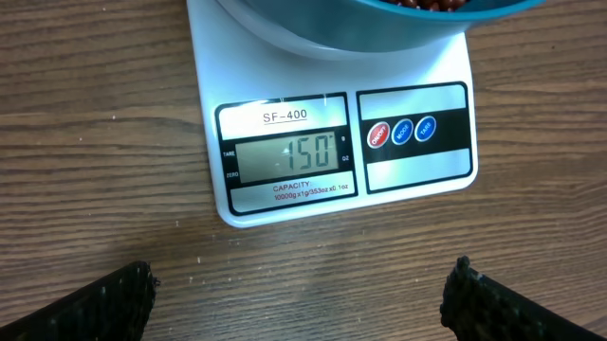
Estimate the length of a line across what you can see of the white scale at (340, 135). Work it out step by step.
Actual size ≈ 15.0 cm
Edge pixels: (203, 115), (470, 80)
Apparent size = sqrt((470 - 203)^2 + (115 - 80)^2) = 269 px
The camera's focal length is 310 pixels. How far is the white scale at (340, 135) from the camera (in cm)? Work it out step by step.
Distance from the camera = focal length * actual size / apparent size = 310 * 15.0 / 269 = 17.3 cm
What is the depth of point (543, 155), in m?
0.210
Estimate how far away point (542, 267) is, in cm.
20.5
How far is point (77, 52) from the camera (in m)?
0.159
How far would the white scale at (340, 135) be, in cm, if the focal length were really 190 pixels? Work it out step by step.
Distance from the camera = focal length * actual size / apparent size = 190 * 15.0 / 269 = 10.6 cm
